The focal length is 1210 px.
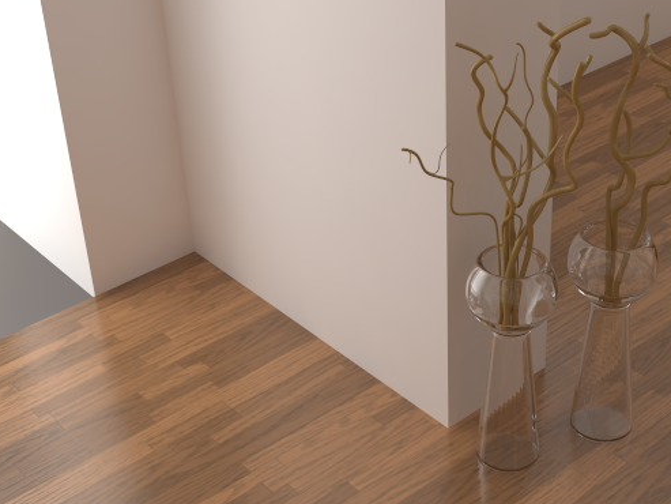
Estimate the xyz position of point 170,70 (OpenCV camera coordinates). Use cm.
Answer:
(-47, -51, 340)

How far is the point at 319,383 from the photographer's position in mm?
3153

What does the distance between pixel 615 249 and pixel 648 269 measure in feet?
0.32

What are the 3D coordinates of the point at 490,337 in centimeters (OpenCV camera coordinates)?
(35, 19, 271)

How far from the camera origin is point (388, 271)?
9.58 feet

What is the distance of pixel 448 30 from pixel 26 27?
1311 millimetres

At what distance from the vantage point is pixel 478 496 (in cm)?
278

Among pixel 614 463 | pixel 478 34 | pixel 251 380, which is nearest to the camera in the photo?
pixel 478 34

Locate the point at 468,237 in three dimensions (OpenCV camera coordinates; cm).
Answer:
(30, -3, 273)

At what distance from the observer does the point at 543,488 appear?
279 centimetres

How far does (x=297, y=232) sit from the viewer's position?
3.19 metres

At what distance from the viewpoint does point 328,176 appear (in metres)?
2.97

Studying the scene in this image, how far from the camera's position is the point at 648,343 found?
322 cm

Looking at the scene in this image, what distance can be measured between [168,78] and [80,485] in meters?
1.17

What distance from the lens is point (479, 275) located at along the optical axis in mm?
2586

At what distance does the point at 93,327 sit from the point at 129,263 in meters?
0.26

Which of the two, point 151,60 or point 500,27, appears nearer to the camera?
point 500,27

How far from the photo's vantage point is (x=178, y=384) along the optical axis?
125 inches

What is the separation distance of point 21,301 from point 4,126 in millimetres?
871

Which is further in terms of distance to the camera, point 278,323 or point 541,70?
point 278,323

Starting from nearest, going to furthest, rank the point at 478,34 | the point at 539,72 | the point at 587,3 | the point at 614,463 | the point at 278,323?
1. the point at 478,34
2. the point at 539,72
3. the point at 614,463
4. the point at 278,323
5. the point at 587,3

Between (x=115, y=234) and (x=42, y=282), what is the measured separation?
0.90 m
